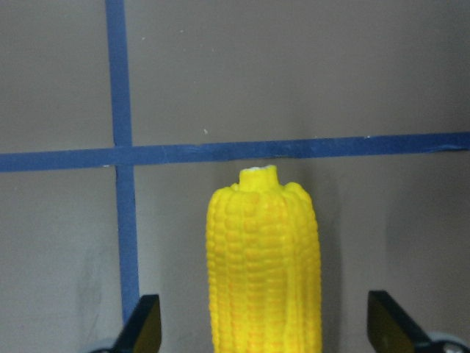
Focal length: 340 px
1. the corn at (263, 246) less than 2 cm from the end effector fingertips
no
